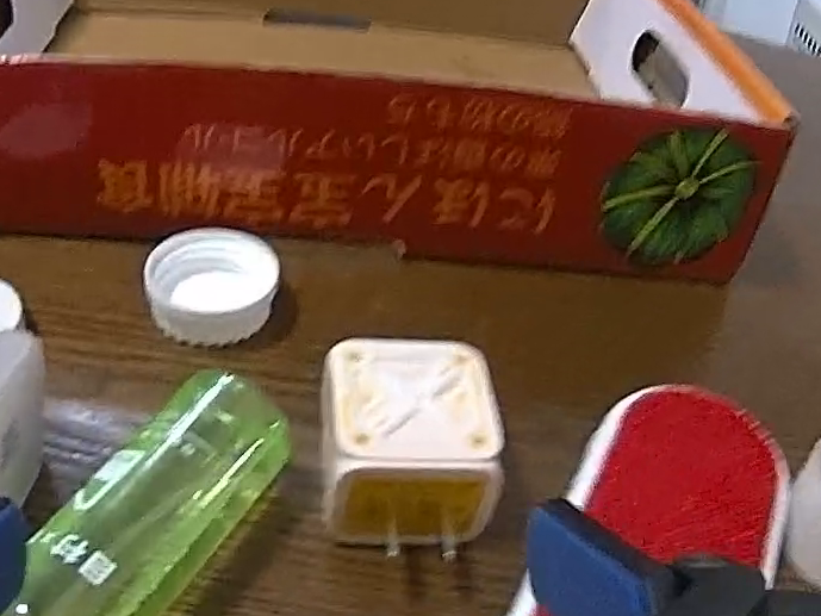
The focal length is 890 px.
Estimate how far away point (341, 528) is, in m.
0.21
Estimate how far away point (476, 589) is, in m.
0.21
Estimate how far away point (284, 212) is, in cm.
30.0
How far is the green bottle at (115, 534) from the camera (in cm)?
19.4
